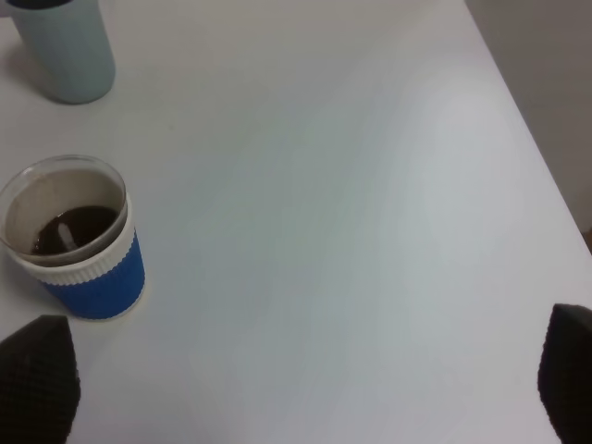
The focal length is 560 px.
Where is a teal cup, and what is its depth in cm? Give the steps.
Position in the image: (62, 32)
Edge pixels: (33, 55), (106, 34)
Size in pixels = √((106 − 33)² + (55 − 34)²) = 76 px
True size ≈ 6.1 cm
Depth = focal length × true size ÷ size in pixels = 560 × 6.1 ÷ 76 = 44.9 cm
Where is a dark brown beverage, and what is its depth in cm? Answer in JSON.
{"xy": [83, 224], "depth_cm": 33.7}
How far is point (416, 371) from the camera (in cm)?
36.6
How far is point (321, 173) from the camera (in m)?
0.473
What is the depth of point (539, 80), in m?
0.786
